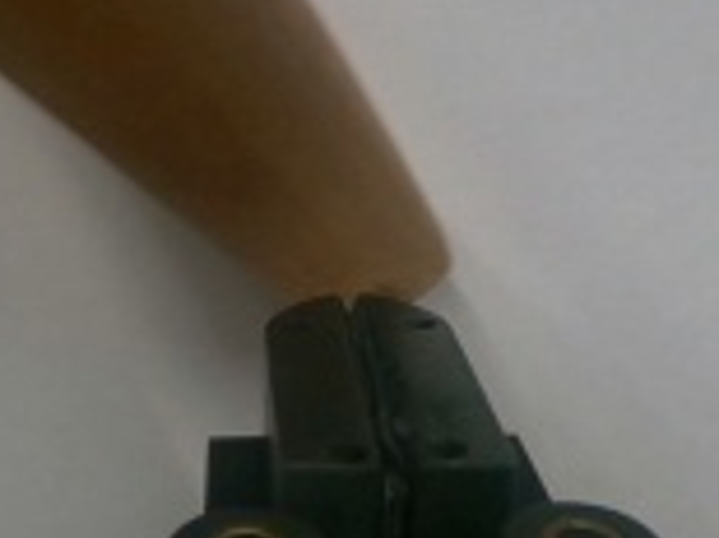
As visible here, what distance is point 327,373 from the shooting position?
9.0 cm

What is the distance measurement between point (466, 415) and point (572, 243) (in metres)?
0.085

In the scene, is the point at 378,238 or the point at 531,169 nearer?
the point at 378,238

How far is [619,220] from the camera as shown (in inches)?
6.58

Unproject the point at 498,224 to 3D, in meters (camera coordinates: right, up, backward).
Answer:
(0.022, 0.007, -0.164)

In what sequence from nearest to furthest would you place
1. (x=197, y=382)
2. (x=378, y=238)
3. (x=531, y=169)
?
(x=378, y=238) < (x=197, y=382) < (x=531, y=169)

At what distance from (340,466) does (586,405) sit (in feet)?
0.268

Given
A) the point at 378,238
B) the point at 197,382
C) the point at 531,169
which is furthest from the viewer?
the point at 531,169

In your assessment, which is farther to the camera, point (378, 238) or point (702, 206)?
point (702, 206)

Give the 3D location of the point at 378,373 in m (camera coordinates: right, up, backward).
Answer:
(0.001, -0.010, -0.092)

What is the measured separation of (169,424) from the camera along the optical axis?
140 mm

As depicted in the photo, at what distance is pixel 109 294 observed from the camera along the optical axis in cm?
14.8

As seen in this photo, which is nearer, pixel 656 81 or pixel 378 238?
pixel 378 238

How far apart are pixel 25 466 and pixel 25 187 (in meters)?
0.046

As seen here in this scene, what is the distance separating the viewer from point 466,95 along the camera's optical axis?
6.92 inches

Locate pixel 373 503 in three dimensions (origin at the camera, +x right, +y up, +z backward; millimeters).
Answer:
(1, -18, -77)

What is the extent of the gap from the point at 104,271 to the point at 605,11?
103mm

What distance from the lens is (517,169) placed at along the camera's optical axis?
0.556 ft

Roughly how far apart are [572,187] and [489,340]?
0.106ft

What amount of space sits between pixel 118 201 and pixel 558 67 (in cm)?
8.0

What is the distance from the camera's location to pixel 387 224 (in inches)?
4.77

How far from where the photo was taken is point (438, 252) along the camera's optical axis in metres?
0.155

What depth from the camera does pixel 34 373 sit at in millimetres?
140
